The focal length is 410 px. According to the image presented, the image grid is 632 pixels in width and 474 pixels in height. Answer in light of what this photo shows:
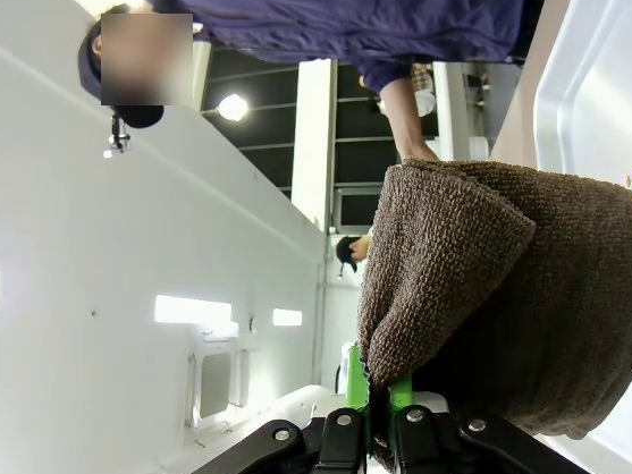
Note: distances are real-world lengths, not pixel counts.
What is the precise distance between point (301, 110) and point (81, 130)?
4078 millimetres

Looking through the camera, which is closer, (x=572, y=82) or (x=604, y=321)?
(x=604, y=321)

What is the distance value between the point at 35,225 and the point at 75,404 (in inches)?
36.70

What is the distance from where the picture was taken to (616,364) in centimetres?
11.3

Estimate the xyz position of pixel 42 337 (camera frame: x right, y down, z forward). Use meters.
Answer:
(-1.280, 0.466, 1.612)

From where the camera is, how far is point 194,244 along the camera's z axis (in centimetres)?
287.6

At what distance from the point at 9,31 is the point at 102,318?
1572 millimetres

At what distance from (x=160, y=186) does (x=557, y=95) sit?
2504mm

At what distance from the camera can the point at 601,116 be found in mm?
277

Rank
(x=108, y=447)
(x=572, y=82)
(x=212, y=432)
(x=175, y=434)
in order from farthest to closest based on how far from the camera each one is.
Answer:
(x=212, y=432), (x=175, y=434), (x=108, y=447), (x=572, y=82)

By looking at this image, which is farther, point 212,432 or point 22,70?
point 212,432

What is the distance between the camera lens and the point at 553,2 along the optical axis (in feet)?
1.107

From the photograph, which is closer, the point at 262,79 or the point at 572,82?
the point at 572,82

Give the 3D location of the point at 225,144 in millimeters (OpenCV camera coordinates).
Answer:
(-736, -760, 3277)

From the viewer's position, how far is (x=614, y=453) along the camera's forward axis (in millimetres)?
206

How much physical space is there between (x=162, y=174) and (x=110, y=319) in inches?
39.23

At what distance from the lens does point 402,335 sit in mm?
107

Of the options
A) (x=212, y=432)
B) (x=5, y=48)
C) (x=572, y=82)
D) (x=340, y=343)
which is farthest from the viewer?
(x=340, y=343)

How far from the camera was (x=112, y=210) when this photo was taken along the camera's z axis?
83.61 inches

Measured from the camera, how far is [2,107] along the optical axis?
4.603 feet

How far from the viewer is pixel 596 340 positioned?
11.4 cm

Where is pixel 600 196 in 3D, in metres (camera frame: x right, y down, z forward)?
(0.094, -0.014, 0.114)

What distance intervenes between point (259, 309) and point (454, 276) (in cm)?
383.9
